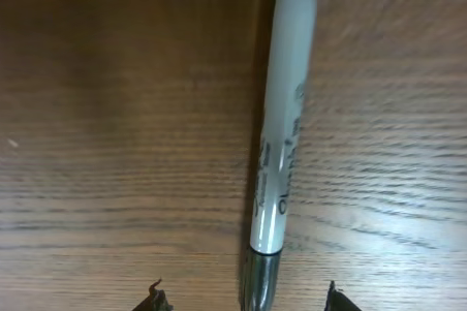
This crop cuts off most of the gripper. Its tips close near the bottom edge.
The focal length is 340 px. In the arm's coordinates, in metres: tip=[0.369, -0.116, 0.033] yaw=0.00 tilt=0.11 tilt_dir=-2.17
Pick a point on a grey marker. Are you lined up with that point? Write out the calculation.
Grey marker: at (293, 26)
Spot straight below the gripper: (254, 233)
Offset right in the image ≈ 0.010 m
Offset up in the image ≈ 0.070 m
Image right, in the arm's axes = (cos(yaw), sin(yaw)) = (cos(0.00), sin(0.00)) = (1.000, 0.000)
Image up, in the arm's axes = (-sin(yaw), cos(yaw)) = (0.000, 1.000)
Move = offset right × image right + offset up × image up = 0.010 × (1.000, 0.000) + 0.070 × (0.000, 1.000) = (0.010, 0.070) m
Target = tip + move = (0.369, -0.116) + (0.010, 0.070) = (0.379, -0.046) m
Distance to move = √(0.010² + 0.070²) = 0.071 m
Lined up (within 0.02 m)? 0.071 ≥ 0.02, so no
